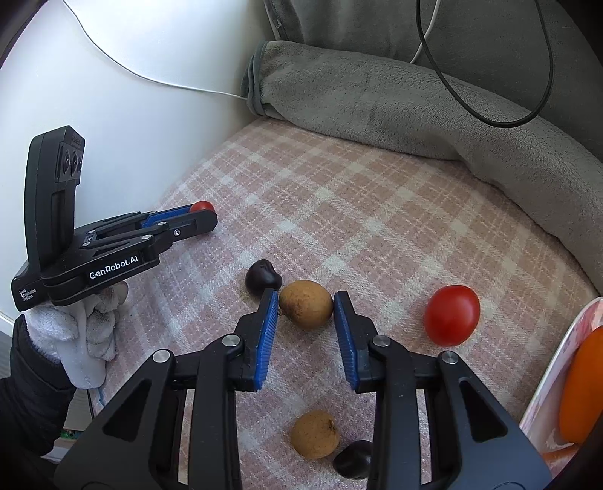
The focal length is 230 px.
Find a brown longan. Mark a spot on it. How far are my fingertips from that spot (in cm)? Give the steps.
Where the fingertips would meet: at (304, 302), depth ≈ 12.9 cm
Brown longan: at (306, 303), depth ≈ 11.6 cm
Ahead = object depth − fingertip depth = 11.6 − 12.9 = -1.3 cm
Right of the fingertips ≈ 0.1 cm
Down from the fingertips ≈ -0.3 cm
Total distance = √(ahead² + right² + down²) = √((-1.3)² + 0.1² + (-0.3)²) = 1.3 cm
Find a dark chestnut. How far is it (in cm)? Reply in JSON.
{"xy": [263, 276], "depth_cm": 14.1}
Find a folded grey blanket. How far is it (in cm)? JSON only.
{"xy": [395, 101], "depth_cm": 16.1}
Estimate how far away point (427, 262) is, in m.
0.133
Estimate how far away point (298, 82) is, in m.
0.214
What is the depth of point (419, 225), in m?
0.147
